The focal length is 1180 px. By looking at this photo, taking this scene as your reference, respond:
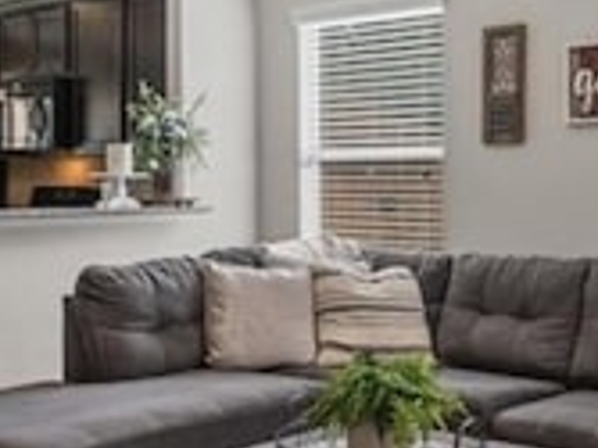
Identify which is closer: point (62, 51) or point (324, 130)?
point (324, 130)

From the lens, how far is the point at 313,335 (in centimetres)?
428

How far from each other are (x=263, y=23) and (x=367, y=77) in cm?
67

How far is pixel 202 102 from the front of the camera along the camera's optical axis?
18.0 feet

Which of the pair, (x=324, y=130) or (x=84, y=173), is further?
(x=84, y=173)

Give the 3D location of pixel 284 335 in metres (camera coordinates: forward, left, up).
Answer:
(4.21, 0.05, -0.40)

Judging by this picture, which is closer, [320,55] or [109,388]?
[109,388]

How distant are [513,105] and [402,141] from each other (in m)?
0.63

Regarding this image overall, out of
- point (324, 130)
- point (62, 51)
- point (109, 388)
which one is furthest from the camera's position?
point (62, 51)

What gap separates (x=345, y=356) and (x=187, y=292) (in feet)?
2.00

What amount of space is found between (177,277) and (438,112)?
1469 millimetres

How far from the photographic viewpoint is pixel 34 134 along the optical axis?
21.7ft

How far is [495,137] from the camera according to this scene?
480 cm

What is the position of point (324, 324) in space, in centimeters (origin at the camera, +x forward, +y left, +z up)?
(431, -9, -37)

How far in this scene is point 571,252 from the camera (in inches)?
181

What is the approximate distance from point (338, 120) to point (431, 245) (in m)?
0.78

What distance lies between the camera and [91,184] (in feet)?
22.8

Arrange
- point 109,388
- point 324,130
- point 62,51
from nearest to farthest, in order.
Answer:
1. point 109,388
2. point 324,130
3. point 62,51

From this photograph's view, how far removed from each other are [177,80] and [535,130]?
1690mm

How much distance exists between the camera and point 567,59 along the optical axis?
4.58 meters

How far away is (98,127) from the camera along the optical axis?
6.34 m

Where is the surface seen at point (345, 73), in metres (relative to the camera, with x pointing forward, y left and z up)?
(5.46, -0.22, 0.68)

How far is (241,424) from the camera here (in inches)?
140
